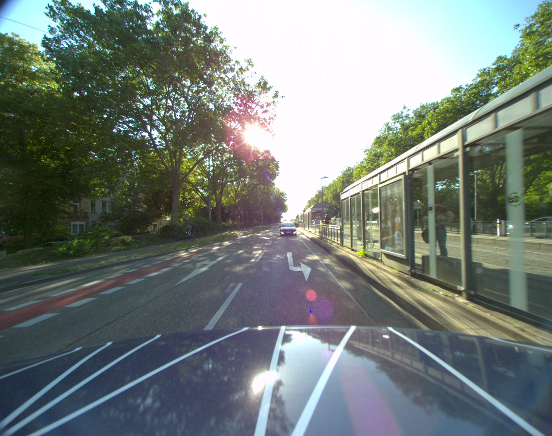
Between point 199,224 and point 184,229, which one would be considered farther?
point 199,224

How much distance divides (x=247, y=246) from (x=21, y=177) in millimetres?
16537

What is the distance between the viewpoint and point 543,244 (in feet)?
30.0

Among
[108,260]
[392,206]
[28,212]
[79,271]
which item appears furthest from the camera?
[28,212]

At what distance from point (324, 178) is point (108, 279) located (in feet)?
43.7

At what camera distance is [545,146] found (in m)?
3.19

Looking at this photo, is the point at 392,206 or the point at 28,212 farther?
the point at 28,212

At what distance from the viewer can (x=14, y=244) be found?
21.7 metres

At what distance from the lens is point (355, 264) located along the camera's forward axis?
6819 mm

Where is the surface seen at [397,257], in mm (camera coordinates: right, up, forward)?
(2841, -919, 4707)

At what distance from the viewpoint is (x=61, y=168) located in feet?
60.9

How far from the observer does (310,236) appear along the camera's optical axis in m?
19.6

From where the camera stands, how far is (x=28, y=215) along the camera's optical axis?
17527 millimetres

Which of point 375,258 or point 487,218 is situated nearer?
point 375,258

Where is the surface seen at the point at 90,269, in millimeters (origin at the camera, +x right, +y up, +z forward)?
(-7099, -1989, 8192)

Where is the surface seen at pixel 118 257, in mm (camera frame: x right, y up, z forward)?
(-8032, -2049, 10895)

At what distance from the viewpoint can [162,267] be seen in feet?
28.2

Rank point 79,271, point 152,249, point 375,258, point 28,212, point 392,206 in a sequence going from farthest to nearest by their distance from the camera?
point 28,212 > point 152,249 > point 79,271 > point 375,258 > point 392,206

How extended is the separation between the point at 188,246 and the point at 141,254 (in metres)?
3.57

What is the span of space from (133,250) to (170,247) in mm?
2031

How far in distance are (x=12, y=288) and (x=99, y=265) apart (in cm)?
288

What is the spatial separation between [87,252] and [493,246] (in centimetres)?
2137

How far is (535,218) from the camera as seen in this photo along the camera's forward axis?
21445mm
